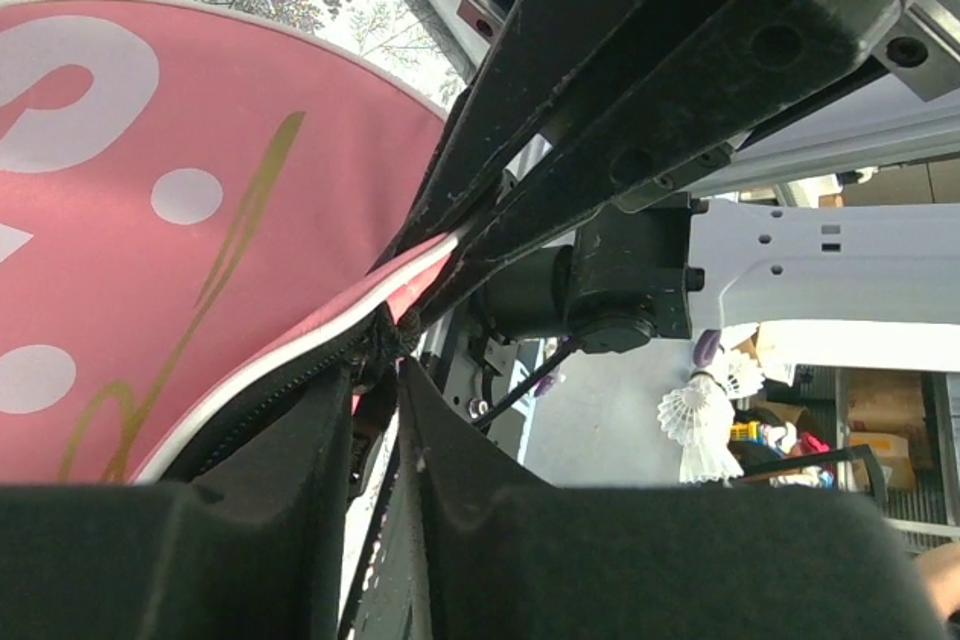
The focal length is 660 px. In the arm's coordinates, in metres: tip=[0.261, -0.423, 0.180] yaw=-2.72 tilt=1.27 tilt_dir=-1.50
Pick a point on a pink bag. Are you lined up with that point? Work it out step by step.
Pink bag: pixel (75, 199)
Spot straight below the gripper: (375, 364)
Error right in the picture ≈ -0.039 m
Error up in the picture ≈ 0.050 m
Picture right, in the arm's axes = (cos(yaw), sin(yaw)) = (cos(-2.72), sin(-2.72)) = (-0.912, -0.409)
Picture up, in the arm's axes = (-sin(yaw), cos(yaw)) = (0.409, -0.912)
Move = error right * picture right + error up * picture up = -0.039 * (-0.912, -0.409) + 0.050 * (0.409, -0.912) = (0.056, -0.030) m
New position = tip + move = (0.261, -0.423) + (0.056, -0.030) = (0.317, -0.453) m
Distance to move = sqrt(0.056^2 + (-0.030)^2) = 0.064 m
Lined up (within 0.02 m)? 0.064 >= 0.02, so no
